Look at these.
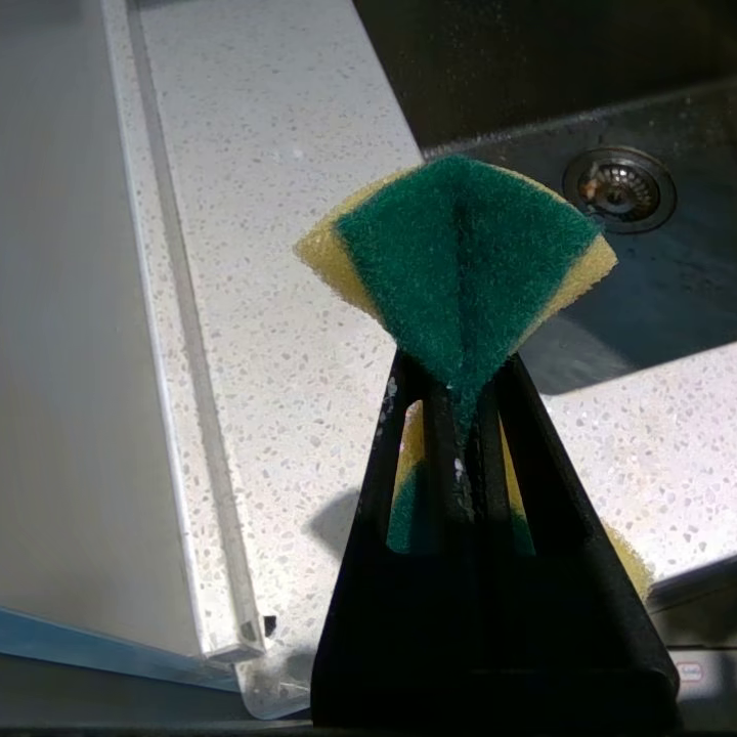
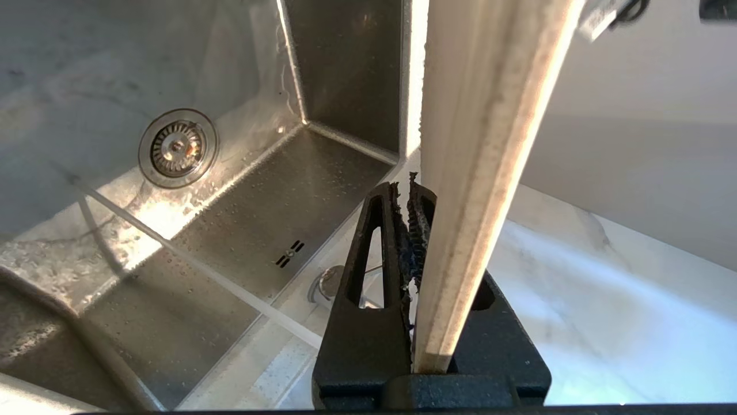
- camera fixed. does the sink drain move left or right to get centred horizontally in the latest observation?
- right
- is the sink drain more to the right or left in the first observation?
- right
